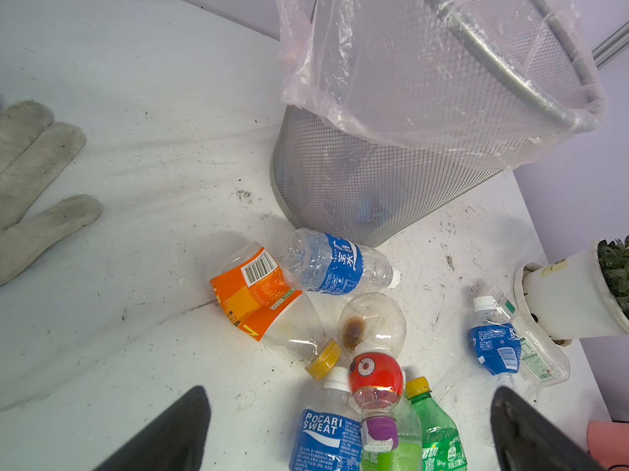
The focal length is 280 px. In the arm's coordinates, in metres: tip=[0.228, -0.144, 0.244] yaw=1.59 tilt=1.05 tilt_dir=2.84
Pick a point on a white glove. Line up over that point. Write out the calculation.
White glove: pixel (24, 138)
Where the gripper would land: (235, 408)
Gap right in the picture ~ -0.231 m
Gap up in the picture ~ 0.209 m
Picture right, in the arm's axes = (cos(yaw), sin(yaw)) = (cos(1.59), sin(1.59)) = (-0.019, 1.000)
Picture up, in the arm's axes = (-sin(yaw), cos(yaw)) = (-1.000, -0.019)
Move = gap right * picture right + gap up * picture up = -0.231 * (-0.019, 1.000) + 0.209 * (-1.000, -0.019) = (-0.205, -0.235) m
New position = tip + move = (0.228, -0.144) + (-0.205, -0.235) = (0.023, -0.379) m
Length of the move = sqrt((-0.205)**2 + (-0.235)**2) = 0.312 m
Lined up to begin with (within 0.02 m)? 0.312 >= 0.02, so no
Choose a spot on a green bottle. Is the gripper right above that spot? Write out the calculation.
Green bottle: pixel (441, 452)
Where the gripper would land: (235, 408)
Gap right in the picture ~ 0.214 m
Gap up in the picture ~ -0.041 m
Picture right, in the arm's axes = (cos(yaw), sin(yaw)) = (cos(1.59), sin(1.59)) = (-0.019, 1.000)
Picture up, in the arm's axes = (-sin(yaw), cos(yaw)) = (-1.000, -0.019)
Move = gap right * picture right + gap up * picture up = 0.214 * (-0.019, 1.000) + (-0.041) * (-1.000, -0.019) = (0.037, 0.215) m
New position = tip + move = (0.228, -0.144) + (0.037, 0.215) = (0.265, 0.071) m
Length of the move = sqrt(0.037**2 + 0.215**2) = 0.218 m
Lined up (within 0.02 m)? 0.218 >= 0.02, so no
